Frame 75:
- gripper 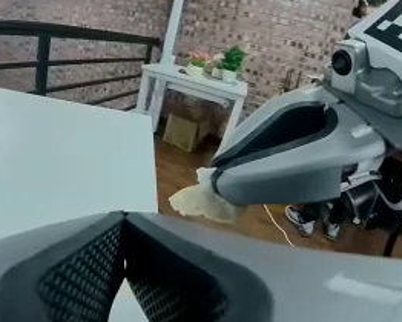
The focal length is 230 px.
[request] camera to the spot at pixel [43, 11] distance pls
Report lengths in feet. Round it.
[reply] Somewhere near 8 feet.
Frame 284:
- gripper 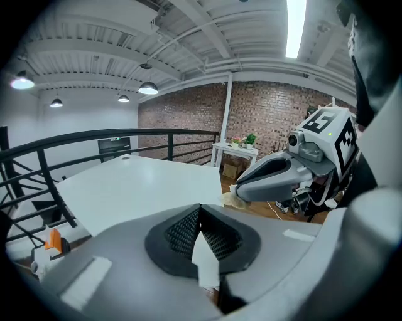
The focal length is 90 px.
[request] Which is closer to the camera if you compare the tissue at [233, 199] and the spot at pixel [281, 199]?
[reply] Looks like the spot at pixel [281, 199].
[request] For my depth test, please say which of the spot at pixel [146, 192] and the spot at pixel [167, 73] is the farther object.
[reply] I think the spot at pixel [167, 73].
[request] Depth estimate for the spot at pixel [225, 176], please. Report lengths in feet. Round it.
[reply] It's 7 feet away.
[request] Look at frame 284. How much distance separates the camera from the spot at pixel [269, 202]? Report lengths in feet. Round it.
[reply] Around 4 feet.
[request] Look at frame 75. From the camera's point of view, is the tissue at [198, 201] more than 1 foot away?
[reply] No
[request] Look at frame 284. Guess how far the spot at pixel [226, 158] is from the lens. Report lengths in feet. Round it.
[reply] It's roughly 8 feet from the lens.
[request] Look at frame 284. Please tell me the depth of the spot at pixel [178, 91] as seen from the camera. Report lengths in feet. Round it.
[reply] 10 feet or so.
